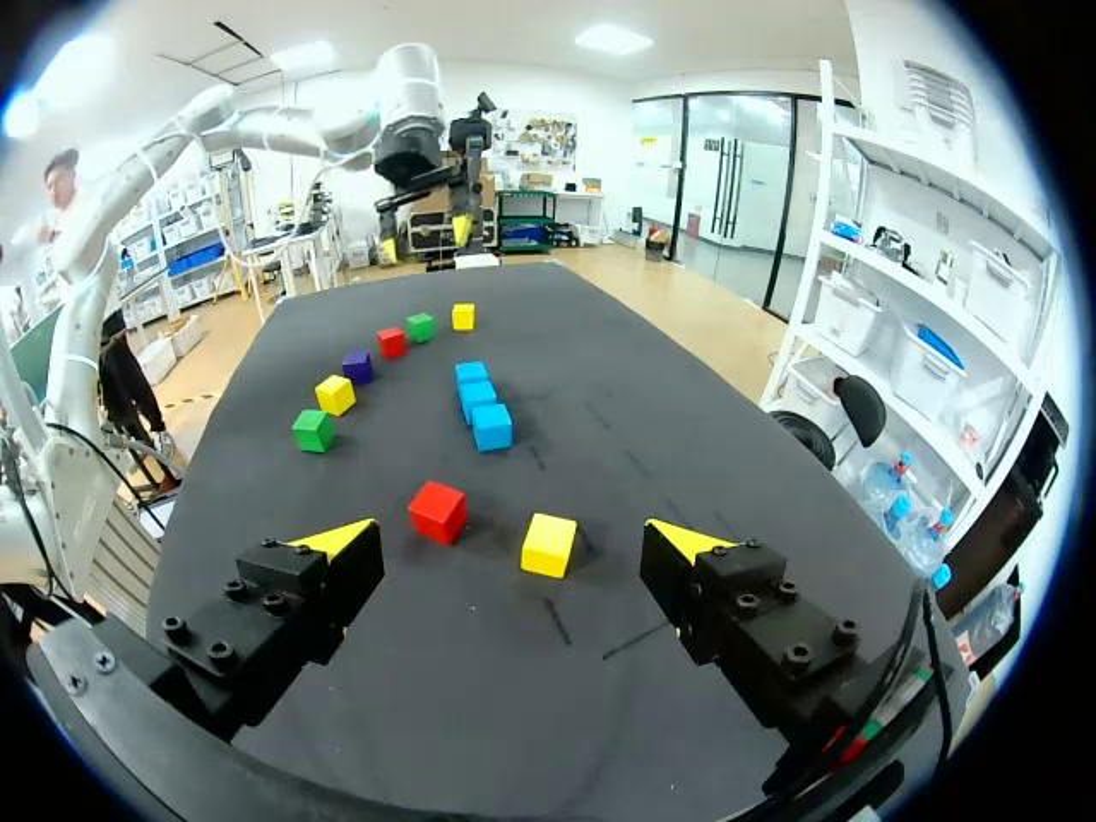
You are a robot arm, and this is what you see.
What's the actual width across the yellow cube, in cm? 3.1 centimetres.
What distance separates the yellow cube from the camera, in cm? 21.4 centimetres.
